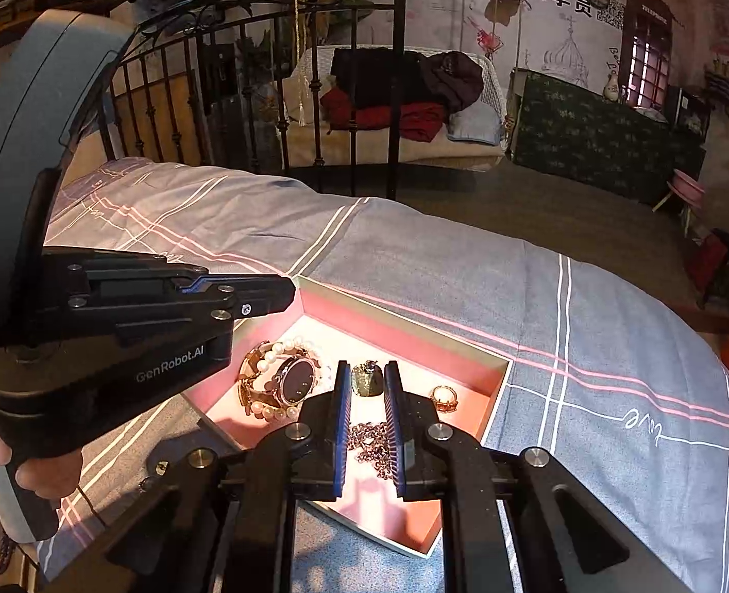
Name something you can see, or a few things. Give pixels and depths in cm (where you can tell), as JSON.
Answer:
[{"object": "black iron bedframe", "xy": [392, 111], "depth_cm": 78.0}, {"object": "watch", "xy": [297, 381], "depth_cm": 23.3}, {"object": "chain", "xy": [371, 446]}, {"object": "open box", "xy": [392, 327], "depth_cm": 25.8}, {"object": "small gold earring", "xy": [367, 381], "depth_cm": 12.7}, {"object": "pearl bracelet", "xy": [273, 353]}]

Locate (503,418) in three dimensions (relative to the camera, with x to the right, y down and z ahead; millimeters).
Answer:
(113, 100, 228)

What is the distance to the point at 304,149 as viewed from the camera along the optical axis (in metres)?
1.332

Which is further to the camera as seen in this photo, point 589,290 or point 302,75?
point 302,75

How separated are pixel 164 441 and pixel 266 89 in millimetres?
2422

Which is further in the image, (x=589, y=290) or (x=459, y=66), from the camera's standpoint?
(x=459, y=66)

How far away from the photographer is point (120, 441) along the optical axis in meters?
0.196

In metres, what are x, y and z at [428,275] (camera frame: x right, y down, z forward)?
(0.073, -0.024, 0.355)

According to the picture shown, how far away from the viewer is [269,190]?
0.528 meters

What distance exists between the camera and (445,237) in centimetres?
41.3

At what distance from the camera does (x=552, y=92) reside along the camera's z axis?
156.5 centimetres

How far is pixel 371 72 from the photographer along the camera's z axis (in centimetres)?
129.4

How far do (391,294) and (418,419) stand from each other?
0.828 feet

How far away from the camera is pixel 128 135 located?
3.052 ft

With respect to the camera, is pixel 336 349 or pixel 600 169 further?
pixel 600 169

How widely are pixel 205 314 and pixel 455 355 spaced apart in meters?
0.194

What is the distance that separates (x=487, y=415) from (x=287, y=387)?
146 mm

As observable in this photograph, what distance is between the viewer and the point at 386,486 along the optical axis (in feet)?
0.633
